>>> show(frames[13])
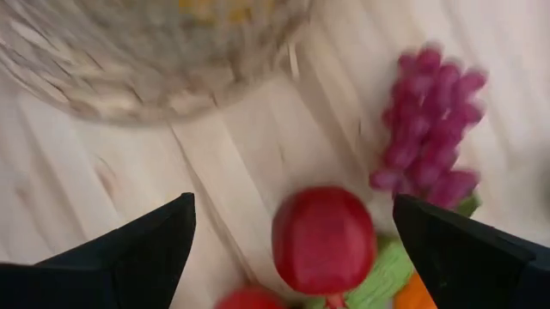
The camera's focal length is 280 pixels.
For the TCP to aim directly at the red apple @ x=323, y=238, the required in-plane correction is 1.0 inches to the right and 2.5 inches down.
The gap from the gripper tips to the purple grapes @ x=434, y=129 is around 5.3 inches.
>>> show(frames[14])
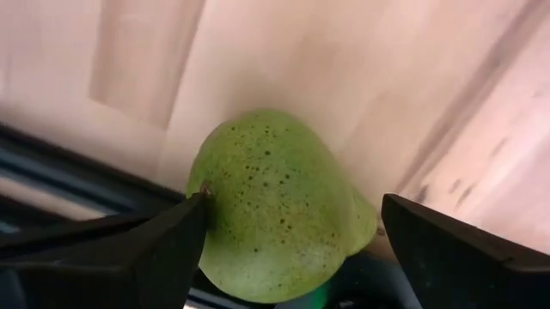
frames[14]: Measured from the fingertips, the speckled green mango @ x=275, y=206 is 0.6 inches away.
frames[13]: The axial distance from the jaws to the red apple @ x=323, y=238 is 2.4 inches.
